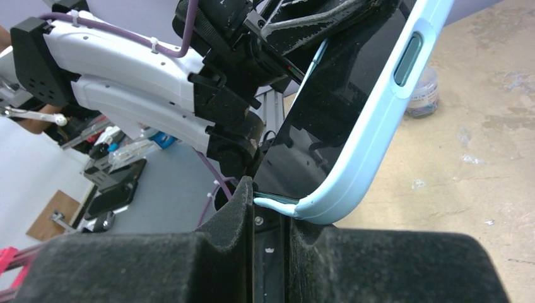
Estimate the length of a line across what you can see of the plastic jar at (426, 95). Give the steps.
Real span ≈ 6.6 cm
Edges: (417, 117), (437, 74)
Span in the image = √((437 - 417)² + (117 - 74)²) = 47 px
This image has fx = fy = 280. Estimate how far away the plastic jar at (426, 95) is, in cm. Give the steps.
Distance = focal length × real span / span in the image = 280 × 6.6 / 47 = 39.3 cm
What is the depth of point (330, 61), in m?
0.130
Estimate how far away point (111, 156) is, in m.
0.845
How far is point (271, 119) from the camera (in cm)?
61.1
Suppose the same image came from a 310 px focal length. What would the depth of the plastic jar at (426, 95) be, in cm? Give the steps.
Distance = focal length × real span / span in the image = 310 × 6.6 / 47 = 43.5 cm
